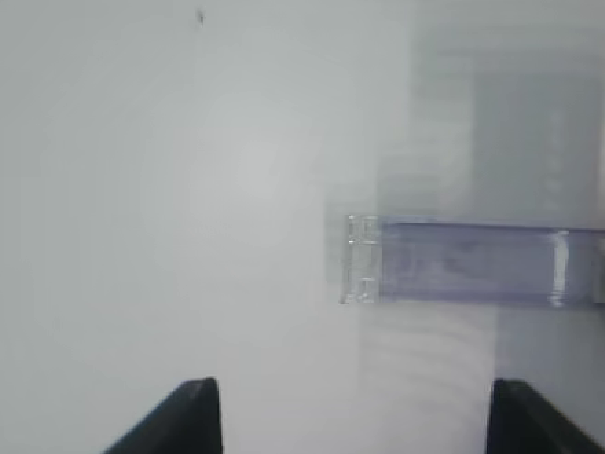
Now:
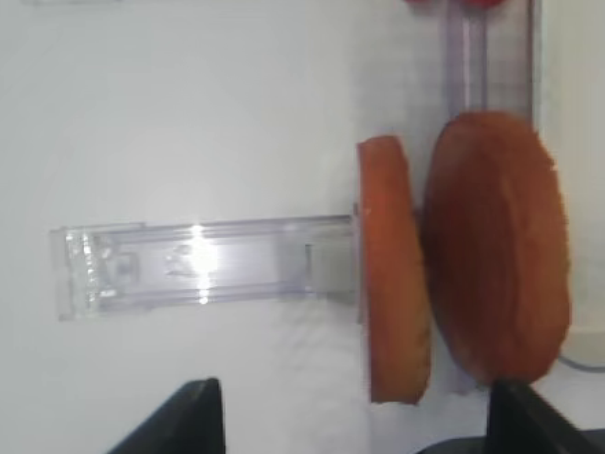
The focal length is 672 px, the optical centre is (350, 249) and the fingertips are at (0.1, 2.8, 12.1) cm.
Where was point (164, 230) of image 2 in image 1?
[453, 227]
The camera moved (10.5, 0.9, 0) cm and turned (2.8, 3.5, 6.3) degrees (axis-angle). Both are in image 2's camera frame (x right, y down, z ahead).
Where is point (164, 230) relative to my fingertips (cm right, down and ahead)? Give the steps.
Same point in image 1: (453, 227)
Lens distortion: small
Corrected for the turn = (453, 227) rotated by (-2.8, -3.5, -6.3) degrees = (410, 251)
Parallax in x = 410 - 164 = 246 px
Pixels from centre = 410 - 350 = 60 px
Depth = (focal length · move right - pixels from centre · move ahead) / parallax = (672 · 10.5 - 60 · 0) / 246 = (7056 - 0) / 246 = 7056 / 246 = 28.7 cm
Right of the camera = (x - centre x) · depth / focal length = (164 - 350) · 28.7 / 672 = -7.9 cm
Down from the camera = (y - centre y) · depth / focal length = (230 - 249) · 28.7 / 672 = -0.8 cm
Offset = (right, down, depth) - fingertips = (-7.9, -0.8, 28.7) - (0.1, 2.8, 12.1) = (-8.0, -3.6, 16.6) cm
Is that point where the fingertips would close? no
